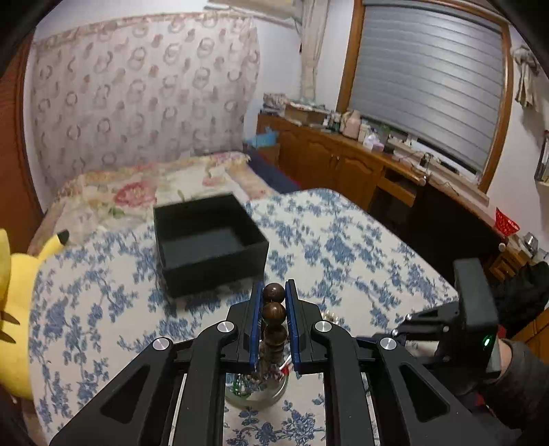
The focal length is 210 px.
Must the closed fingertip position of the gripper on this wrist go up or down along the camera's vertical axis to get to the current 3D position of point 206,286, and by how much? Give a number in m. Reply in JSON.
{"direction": "down", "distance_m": 0.030}

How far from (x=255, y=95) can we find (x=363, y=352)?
2418 millimetres

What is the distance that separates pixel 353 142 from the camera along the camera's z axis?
4.728ft

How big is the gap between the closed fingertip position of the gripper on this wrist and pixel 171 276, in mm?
130

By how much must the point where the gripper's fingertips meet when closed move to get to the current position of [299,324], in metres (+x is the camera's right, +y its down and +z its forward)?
(0.010, 0.002, -0.051)

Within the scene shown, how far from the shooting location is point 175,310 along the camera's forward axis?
0.21m

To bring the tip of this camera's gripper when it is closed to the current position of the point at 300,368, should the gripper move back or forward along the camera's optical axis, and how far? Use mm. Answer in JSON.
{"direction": "back", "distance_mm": 67}

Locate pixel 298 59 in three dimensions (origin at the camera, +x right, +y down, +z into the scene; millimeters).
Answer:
(280, -1997, 1799)

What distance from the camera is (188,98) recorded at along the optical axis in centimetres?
155.0

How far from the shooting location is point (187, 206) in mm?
296

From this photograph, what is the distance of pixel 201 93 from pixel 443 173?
215.5 centimetres

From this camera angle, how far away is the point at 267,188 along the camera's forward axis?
108.8cm

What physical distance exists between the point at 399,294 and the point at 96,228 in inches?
38.84

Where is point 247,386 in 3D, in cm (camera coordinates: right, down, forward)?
(-2.6, 14.8, 16.4)

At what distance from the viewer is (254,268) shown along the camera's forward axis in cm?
26.6

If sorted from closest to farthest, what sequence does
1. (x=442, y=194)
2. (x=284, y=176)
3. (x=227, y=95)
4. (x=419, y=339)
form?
1. (x=419, y=339)
2. (x=442, y=194)
3. (x=284, y=176)
4. (x=227, y=95)

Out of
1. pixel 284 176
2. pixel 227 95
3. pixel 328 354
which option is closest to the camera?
pixel 328 354

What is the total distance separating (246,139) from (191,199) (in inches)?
84.25

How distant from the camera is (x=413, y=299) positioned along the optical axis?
275 mm

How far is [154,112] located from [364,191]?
1.88 m

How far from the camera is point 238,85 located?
1713 mm

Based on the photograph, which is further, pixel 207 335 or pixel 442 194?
pixel 442 194

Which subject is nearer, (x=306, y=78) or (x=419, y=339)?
(x=419, y=339)

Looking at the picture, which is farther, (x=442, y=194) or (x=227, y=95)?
(x=227, y=95)

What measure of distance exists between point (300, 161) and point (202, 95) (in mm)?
1142

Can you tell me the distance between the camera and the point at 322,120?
5.519 feet

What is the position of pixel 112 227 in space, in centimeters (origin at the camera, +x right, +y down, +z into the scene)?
(-65.7, -2.5, 67.1)
